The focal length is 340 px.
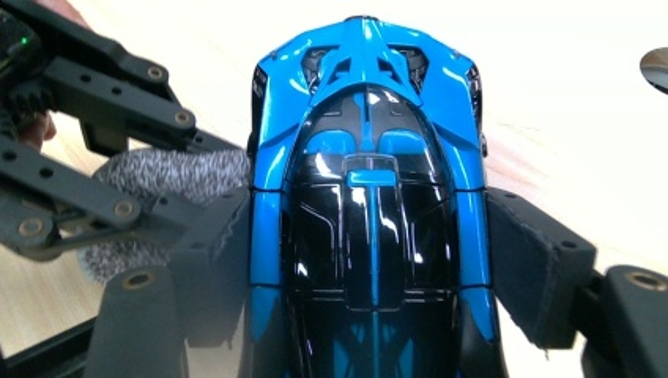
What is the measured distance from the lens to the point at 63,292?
0.638 feet

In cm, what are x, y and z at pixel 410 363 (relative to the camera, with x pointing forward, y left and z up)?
(7.0, -1.6, -3.6)

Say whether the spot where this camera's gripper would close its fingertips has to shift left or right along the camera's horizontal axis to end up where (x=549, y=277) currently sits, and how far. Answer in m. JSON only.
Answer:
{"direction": "right", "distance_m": 0.031}

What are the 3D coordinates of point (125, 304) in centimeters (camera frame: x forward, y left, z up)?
(5.4, 3.3, -1.8)

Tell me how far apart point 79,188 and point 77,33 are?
0.059m

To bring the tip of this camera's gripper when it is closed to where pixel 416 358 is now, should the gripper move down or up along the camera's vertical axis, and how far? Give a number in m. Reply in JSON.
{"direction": "down", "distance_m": 0.029}

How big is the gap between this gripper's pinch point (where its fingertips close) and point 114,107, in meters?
0.095

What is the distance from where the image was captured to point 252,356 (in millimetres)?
71

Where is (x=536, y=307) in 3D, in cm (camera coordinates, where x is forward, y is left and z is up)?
(6.7, -4.0, -2.3)

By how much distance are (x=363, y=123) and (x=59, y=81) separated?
10.6 cm

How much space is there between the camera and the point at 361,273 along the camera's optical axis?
2.83 inches

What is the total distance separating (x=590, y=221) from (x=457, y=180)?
0.509ft

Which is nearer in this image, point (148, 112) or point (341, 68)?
point (341, 68)

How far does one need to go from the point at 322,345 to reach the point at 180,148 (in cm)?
9.5

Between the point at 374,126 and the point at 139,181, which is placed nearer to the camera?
the point at 374,126

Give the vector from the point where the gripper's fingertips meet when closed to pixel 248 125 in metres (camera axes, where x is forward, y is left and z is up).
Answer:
(0.126, 0.068, 0.051)

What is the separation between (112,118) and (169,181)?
3.8 centimetres

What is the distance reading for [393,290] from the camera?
0.234 ft

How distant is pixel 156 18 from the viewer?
12.02 inches

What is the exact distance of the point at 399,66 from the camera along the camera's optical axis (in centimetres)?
9.1

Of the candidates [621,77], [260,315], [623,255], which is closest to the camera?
[260,315]

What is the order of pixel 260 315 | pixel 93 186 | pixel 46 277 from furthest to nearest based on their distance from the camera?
pixel 46 277, pixel 93 186, pixel 260 315

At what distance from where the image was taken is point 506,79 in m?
0.235

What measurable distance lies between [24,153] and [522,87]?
0.261 metres

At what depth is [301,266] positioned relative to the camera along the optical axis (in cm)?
7.4

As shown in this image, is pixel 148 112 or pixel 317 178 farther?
pixel 148 112

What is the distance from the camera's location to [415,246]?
0.073m
